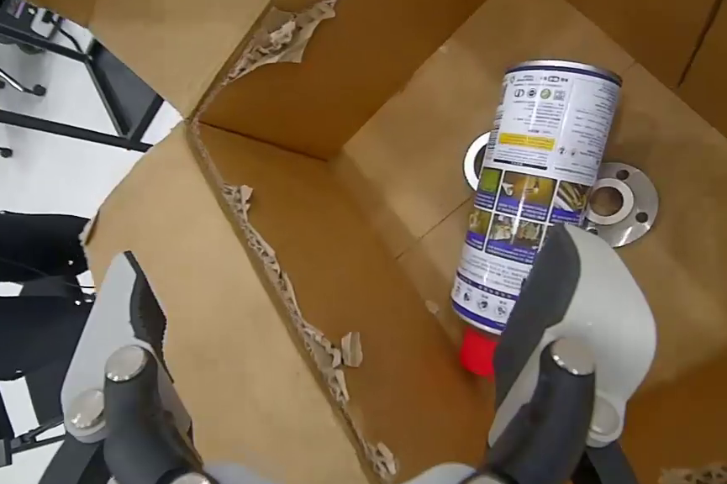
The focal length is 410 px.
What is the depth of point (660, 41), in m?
0.217
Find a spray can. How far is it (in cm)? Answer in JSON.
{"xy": [537, 186], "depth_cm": 23.2}
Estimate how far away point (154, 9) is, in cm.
24.4
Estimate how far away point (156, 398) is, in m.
0.077
